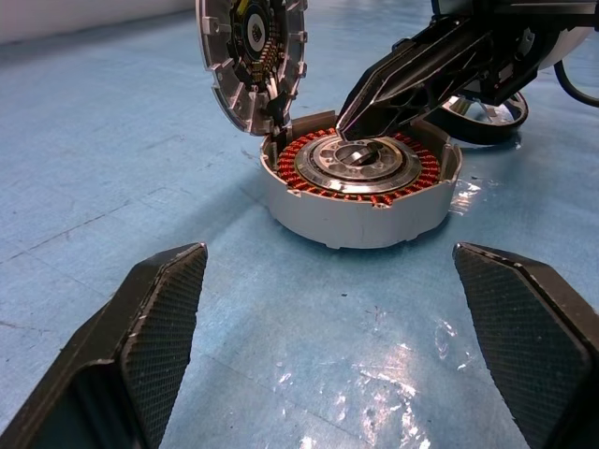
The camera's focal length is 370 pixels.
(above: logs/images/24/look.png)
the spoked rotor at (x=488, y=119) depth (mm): 239
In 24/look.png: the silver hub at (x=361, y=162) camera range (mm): 169
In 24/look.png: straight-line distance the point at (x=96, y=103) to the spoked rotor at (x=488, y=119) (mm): 298
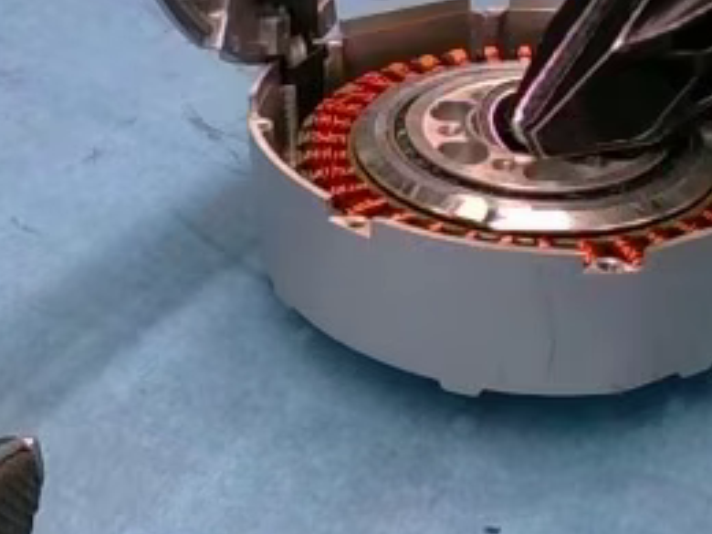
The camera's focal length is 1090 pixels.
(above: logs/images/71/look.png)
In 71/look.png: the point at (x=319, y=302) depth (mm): 158
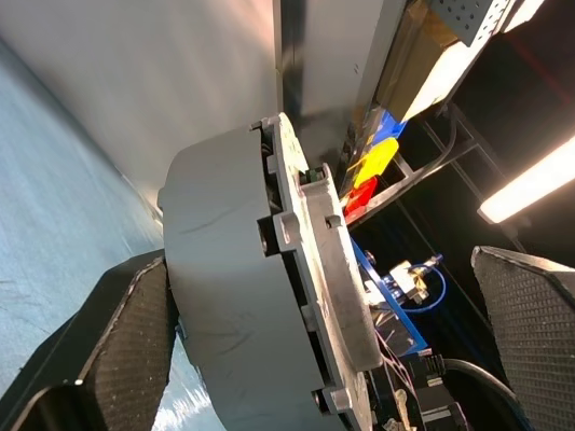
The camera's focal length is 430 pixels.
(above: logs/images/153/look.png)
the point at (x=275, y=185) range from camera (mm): 90
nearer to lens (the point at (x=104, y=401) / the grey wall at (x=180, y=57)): point at (x=104, y=401)
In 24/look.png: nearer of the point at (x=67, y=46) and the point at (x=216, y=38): point at (x=216, y=38)
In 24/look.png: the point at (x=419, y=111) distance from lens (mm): 158
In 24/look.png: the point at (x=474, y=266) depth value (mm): 94
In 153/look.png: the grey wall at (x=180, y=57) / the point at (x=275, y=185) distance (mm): 564
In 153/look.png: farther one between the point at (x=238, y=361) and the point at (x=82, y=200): point at (x=82, y=200)
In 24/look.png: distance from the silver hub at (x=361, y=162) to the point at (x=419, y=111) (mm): 33
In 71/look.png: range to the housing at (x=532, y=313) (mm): 141
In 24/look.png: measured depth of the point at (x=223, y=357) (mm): 123
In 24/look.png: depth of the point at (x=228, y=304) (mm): 140
